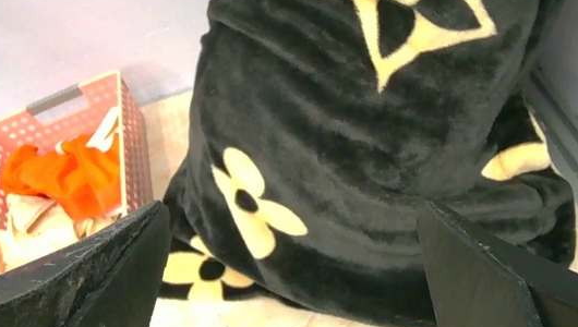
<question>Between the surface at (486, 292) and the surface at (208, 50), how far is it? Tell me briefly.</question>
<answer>About 36.3 centimeters, straight-line.</answer>
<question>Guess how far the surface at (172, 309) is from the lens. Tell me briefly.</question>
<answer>Looks like 51.0 centimeters.</answer>
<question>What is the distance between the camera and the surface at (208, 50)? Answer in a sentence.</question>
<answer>Its depth is about 41.7 centimeters.</answer>
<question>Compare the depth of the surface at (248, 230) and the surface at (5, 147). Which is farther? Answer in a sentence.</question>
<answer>I think the surface at (5, 147).</answer>
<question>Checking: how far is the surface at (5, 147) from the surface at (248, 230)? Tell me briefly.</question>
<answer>~44.7 centimeters</answer>
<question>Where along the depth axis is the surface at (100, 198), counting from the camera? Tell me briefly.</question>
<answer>Close to 53.5 centimeters.</answer>
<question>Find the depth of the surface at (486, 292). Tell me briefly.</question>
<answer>Close to 9.5 centimeters.</answer>
